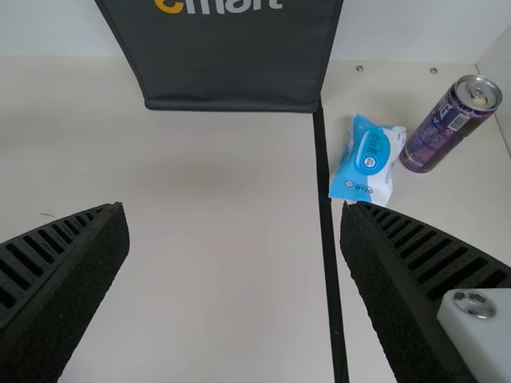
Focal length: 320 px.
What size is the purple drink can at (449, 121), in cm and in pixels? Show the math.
Real span: about 15.7 cm
Endpoints: (405, 166), (490, 81)
Span in pixels = sqrt((490 - 405)^2 + (166 - 81)^2) = 120 px
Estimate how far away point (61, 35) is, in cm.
55.0
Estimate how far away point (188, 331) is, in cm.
39.1
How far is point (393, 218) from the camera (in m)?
0.098
